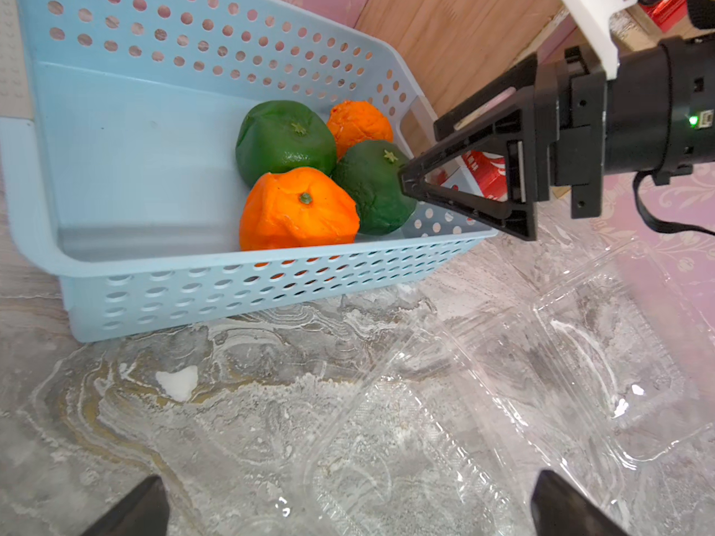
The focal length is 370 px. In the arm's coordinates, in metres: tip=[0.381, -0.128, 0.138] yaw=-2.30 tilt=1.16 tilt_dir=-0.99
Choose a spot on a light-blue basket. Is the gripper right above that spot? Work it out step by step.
Light-blue basket: pixel (136, 50)
Going straight down, the gripper lands at: (223, 526)
Offset right in the picture ≈ -0.122 m
Offset up in the picture ≈ 0.265 m
Picture right, in the arm's axes = (cos(yaw), sin(yaw)) = (cos(-2.30), sin(-2.30)) = (-0.666, -0.746)
Picture up, in the arm's axes = (-sin(yaw), cos(yaw)) = (0.746, -0.666)
Move = offset right × picture right + offset up × picture up = -0.122 × (-0.666, -0.746) + 0.265 × (0.746, -0.666) = (0.279, -0.085) m
New position = tip + move = (0.381, -0.128) + (0.279, -0.085) = (0.660, -0.213) m
Length of the move = √(0.279² + (-0.085)²) = 0.292 m
Lined up (within 0.02 m)? 0.292 ≥ 0.02, so no
